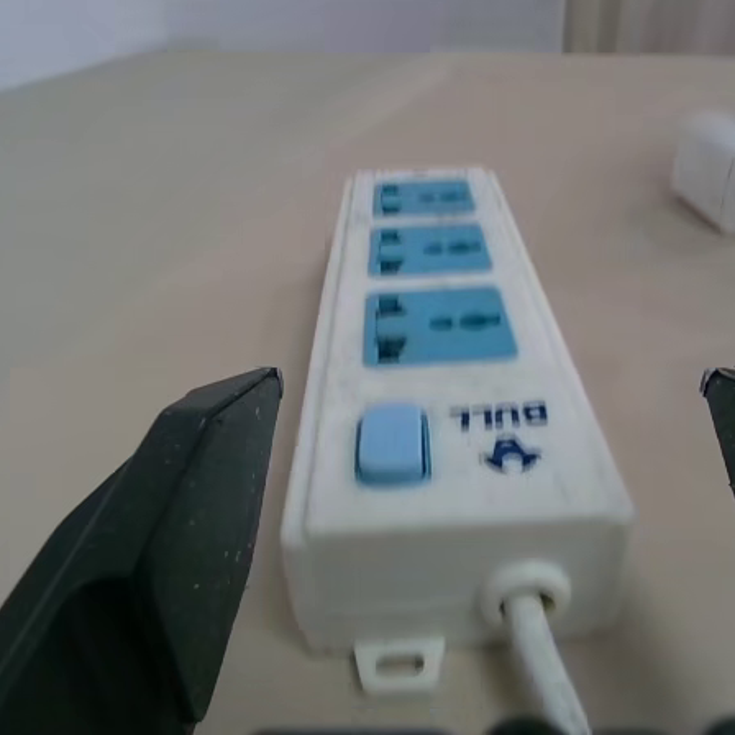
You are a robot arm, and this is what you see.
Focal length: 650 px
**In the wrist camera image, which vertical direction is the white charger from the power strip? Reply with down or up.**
up

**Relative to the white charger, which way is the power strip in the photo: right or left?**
left

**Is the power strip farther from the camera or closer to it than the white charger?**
closer

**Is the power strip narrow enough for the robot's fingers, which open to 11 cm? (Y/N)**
Y

